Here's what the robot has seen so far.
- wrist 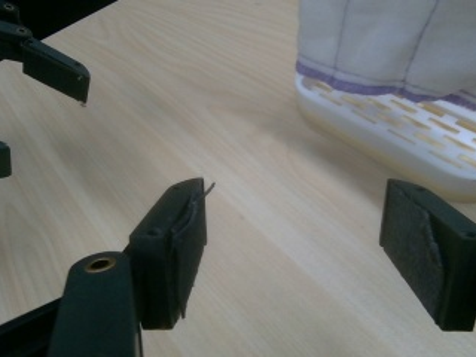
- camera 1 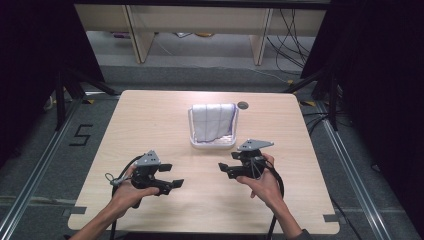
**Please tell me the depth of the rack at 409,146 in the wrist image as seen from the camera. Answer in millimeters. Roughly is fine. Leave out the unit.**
194

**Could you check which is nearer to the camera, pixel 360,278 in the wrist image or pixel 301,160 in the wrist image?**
pixel 360,278 in the wrist image

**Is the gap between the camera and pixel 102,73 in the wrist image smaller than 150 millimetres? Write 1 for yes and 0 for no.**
0

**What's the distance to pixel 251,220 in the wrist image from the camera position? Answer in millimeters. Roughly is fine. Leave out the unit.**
219

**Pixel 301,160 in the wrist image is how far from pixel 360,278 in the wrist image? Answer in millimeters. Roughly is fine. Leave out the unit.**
95

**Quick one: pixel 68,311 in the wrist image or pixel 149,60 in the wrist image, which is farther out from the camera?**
pixel 149,60 in the wrist image

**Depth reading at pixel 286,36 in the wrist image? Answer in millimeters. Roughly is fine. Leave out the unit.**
333

